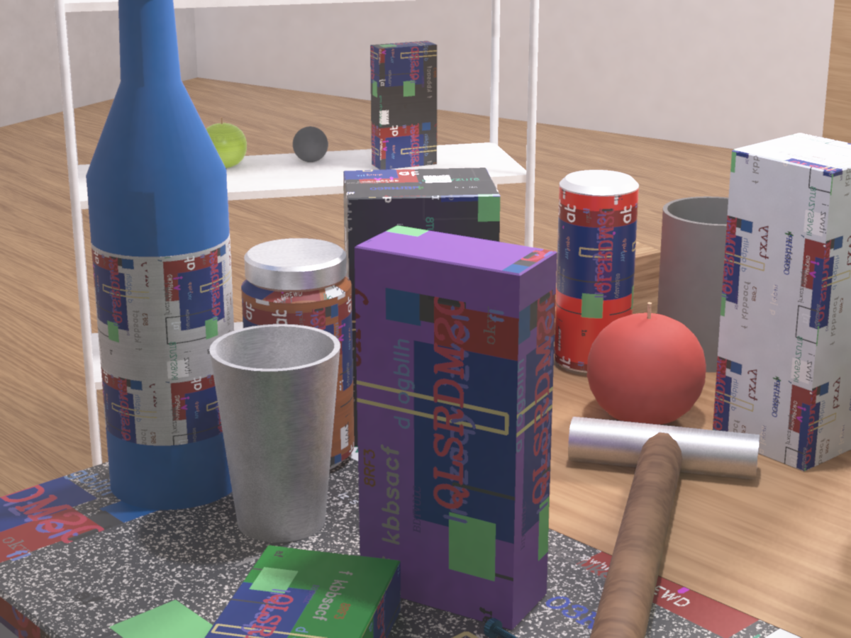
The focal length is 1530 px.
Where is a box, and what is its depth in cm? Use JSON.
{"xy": [456, 417], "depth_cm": 72.2}
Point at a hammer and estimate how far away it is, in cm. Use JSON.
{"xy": [650, 502], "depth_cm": 81.7}
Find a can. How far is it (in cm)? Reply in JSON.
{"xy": [593, 260], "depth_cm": 101.9}
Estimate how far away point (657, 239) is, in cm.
376.0
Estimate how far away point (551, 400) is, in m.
0.74
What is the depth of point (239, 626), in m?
0.69
